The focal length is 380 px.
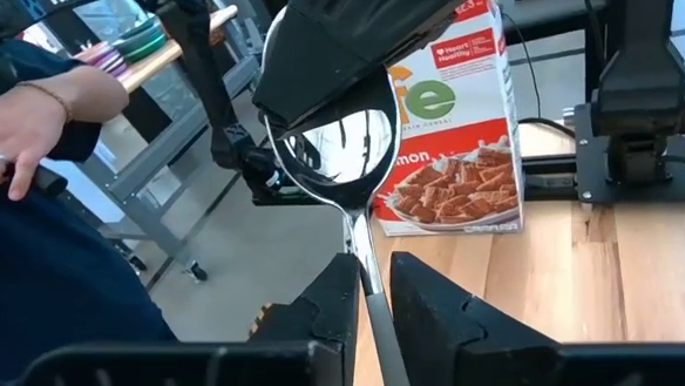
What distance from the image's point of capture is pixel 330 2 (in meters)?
0.102

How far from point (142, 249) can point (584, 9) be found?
2489 mm

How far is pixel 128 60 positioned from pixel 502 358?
2.428m

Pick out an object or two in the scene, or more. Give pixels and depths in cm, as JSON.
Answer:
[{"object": "spoon", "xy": [337, 149], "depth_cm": 11.6}]

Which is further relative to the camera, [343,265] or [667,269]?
[667,269]

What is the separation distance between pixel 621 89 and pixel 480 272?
0.252 metres

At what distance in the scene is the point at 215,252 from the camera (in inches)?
84.44

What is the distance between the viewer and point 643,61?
0.380 meters

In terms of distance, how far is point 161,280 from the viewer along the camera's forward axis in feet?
7.073

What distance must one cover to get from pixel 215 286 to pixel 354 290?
6.621ft

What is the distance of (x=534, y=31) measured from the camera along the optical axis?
2.650ft

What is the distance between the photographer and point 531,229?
19.55 inches

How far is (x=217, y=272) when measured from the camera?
2015 millimetres

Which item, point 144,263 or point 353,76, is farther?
point 144,263

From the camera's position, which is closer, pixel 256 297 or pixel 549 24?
pixel 549 24

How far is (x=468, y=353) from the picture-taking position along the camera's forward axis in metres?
0.059

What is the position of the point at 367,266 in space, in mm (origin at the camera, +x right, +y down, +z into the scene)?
(7, 20, 106)

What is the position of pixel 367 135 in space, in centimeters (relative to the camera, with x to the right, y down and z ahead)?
(0.7, -1.7, 11.4)
